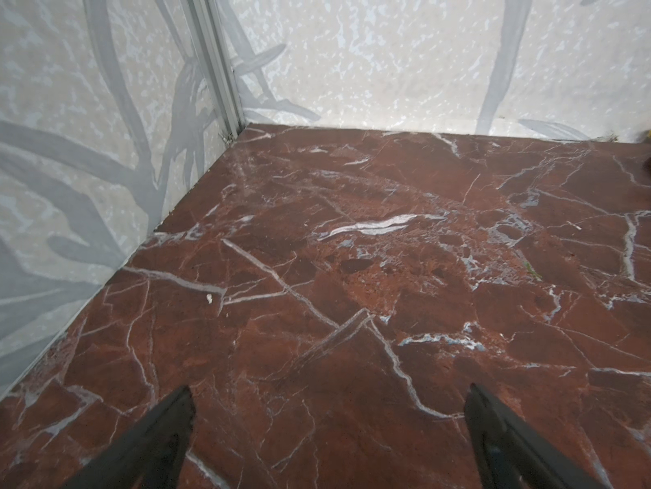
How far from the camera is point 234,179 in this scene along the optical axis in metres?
0.334

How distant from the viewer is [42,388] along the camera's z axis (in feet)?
0.606

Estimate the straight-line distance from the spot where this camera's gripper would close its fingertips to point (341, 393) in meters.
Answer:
0.084

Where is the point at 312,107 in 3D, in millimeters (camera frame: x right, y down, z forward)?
(-21, -205, 439)

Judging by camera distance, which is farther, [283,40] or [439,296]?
[283,40]

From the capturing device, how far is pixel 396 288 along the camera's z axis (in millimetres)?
217

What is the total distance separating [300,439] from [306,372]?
3.5cm

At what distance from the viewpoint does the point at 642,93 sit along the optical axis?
12.94 inches

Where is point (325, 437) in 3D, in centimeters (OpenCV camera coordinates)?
(0.0, 10.2, 15.6)

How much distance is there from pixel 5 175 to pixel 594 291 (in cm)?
46.5

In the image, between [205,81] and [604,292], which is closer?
[604,292]

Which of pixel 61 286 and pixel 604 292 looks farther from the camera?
pixel 61 286

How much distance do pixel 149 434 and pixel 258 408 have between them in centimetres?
10.5

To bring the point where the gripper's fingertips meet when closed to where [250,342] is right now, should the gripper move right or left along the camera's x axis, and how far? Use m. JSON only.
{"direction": "left", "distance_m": 0.053}

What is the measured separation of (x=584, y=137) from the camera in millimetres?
372

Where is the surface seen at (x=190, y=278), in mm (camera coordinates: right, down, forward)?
(-117, 27, 238)

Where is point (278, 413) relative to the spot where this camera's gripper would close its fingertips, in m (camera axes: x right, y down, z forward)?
(-0.028, 0.044, 0.071)

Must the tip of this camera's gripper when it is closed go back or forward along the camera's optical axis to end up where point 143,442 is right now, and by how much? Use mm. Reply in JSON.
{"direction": "back", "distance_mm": 23}

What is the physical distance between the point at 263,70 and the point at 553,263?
1.413 ft

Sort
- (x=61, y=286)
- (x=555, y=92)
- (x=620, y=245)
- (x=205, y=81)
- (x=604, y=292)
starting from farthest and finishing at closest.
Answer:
(x=205, y=81) > (x=555, y=92) > (x=61, y=286) > (x=620, y=245) > (x=604, y=292)

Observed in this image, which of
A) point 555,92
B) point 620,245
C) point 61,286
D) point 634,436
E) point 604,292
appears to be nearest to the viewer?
point 634,436

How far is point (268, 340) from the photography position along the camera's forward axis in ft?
0.642

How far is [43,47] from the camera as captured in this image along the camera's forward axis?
233 millimetres

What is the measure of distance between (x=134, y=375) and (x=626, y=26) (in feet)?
1.848

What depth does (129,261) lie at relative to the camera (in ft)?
0.837

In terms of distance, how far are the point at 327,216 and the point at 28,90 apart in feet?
0.883

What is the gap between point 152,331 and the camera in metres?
0.207
